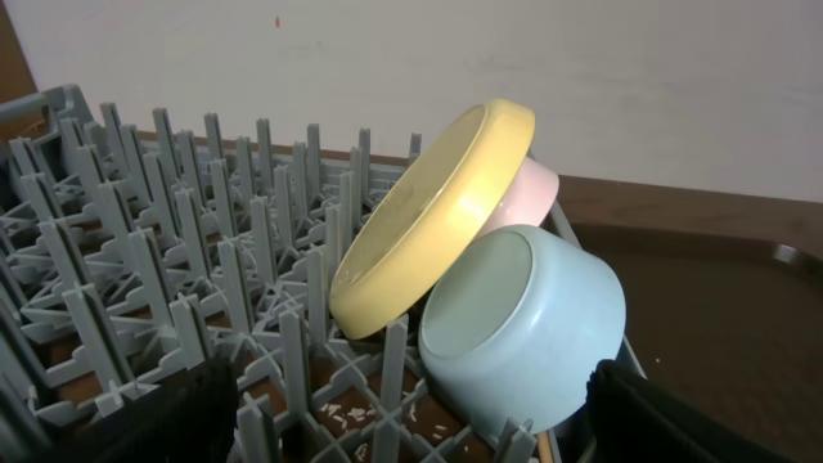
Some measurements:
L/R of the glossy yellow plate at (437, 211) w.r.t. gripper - right
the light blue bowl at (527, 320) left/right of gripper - right
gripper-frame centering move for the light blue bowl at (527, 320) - 2 in right, 2 in down
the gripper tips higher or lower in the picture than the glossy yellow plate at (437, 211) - lower
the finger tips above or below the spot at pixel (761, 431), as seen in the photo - above
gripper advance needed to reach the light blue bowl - 3 in
